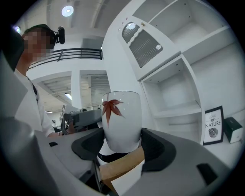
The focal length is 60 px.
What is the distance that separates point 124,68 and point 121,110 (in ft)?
3.257

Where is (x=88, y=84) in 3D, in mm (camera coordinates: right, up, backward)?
(-1484, 590, -2286)

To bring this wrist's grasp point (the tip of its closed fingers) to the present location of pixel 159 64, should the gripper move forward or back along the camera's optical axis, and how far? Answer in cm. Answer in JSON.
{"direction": "forward", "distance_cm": 13.2}

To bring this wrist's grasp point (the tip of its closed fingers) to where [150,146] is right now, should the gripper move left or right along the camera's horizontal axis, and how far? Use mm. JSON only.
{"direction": "right", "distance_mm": 44}

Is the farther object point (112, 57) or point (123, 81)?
point (112, 57)

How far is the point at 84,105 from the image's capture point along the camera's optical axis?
4.159 meters

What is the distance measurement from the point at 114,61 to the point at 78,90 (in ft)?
3.415

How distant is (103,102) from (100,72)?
74.00 inches

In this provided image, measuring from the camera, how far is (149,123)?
617mm

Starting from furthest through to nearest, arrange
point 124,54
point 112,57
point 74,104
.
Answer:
1. point 112,57
2. point 74,104
3. point 124,54

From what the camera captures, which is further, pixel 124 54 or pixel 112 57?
pixel 112 57

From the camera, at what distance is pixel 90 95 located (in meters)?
3.245

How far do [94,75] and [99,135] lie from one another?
238.6 centimetres

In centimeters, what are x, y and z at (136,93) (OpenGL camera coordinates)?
(2.2, 0.7, -8.9)

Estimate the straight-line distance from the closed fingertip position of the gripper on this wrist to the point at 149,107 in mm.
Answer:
299

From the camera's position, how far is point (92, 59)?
60.14 inches

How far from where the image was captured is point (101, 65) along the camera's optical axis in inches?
63.45

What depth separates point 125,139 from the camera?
0.235 feet

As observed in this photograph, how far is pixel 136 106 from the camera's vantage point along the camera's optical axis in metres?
0.085

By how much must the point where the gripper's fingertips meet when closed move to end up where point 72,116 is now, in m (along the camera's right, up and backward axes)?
(-0.123, 0.006, -0.015)

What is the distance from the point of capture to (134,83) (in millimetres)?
778

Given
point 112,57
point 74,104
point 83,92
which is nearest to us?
point 74,104

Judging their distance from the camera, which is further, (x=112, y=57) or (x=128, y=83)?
(x=112, y=57)

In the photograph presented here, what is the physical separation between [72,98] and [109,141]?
1.405 meters

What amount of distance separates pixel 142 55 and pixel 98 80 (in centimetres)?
243.5

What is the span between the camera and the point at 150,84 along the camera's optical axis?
1.331 ft

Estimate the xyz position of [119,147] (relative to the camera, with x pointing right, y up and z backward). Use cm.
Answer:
(-0.4, -7.3, -7.1)
